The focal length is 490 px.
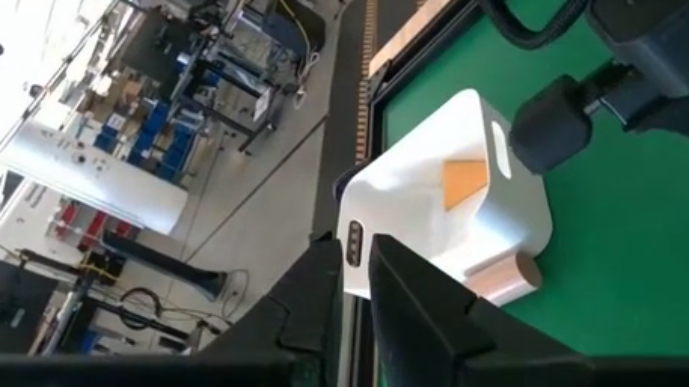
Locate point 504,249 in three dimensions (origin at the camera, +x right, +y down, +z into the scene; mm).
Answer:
(124, 43, 393)

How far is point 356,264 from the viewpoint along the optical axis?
0.518 metres

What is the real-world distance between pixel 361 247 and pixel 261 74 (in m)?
4.502

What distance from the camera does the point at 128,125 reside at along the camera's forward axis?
465.1 cm

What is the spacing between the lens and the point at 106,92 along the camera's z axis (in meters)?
4.575

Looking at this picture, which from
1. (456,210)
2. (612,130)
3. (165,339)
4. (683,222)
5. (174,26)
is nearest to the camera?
(683,222)

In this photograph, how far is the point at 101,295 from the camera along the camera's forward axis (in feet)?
11.598

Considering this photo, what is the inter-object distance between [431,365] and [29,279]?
3.889 m

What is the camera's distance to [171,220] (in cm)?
471.1

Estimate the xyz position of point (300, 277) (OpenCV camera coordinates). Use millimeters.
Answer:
(-7, 14, 82)

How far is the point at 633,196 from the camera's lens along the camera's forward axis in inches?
13.93

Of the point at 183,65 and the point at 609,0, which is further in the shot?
the point at 183,65

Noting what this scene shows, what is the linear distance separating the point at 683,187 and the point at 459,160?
222 millimetres

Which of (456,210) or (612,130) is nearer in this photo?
(612,130)

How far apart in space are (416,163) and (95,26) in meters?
4.923

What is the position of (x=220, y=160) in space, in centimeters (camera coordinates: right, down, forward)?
(-138.5, -37.2, 536.7)

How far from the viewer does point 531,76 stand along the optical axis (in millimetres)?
512

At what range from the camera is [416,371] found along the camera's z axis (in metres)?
0.074

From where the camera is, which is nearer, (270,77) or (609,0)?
(609,0)

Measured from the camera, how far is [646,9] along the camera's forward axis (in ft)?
0.588

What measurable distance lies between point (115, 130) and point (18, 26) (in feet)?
3.986

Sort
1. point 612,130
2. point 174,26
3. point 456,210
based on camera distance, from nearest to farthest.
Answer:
point 612,130 → point 456,210 → point 174,26

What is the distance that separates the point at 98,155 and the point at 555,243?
4812 millimetres
